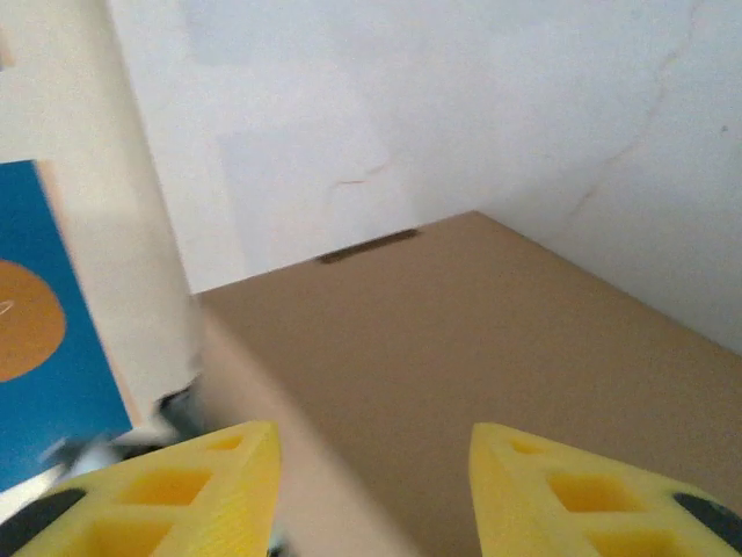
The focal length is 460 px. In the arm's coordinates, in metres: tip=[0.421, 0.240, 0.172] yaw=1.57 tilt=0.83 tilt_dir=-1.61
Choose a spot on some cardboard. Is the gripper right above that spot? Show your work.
Cardboard: at (464, 337)
Going straight down, the gripper lands at: (649, 254)
Gap right in the image ~ -0.028 m
Gap up in the image ~ -0.017 m
Image right, in the arm's axes = (cos(yaw), sin(yaw)) = (cos(1.57), sin(1.57)) = (0.001, 1.000)
Image up, in the arm's axes = (-sin(yaw), cos(yaw)) = (-1.000, 0.001)
Move = gap right * image right + gap up * image up = -0.028 * (0.001, 1.000) + (-0.017) * (-1.000, 0.001) = (0.017, -0.028) m
Target = tip + move = (0.421, 0.240) + (0.017, -0.028) = (0.438, 0.212) m
Length of the move = sqrt(0.017**2 + (-0.028)**2) = 0.033 m
Lined up (within 0.02 m)? 0.033 >= 0.02, so no
